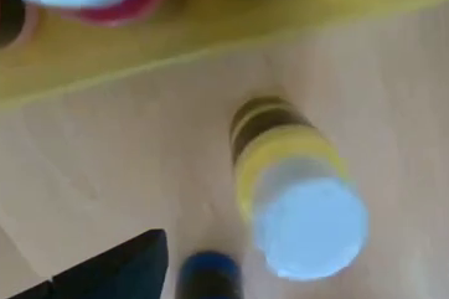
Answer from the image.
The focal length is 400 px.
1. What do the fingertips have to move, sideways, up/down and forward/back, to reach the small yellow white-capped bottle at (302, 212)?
5 millimeters left / 16 millimeters up / 12 millimeters back
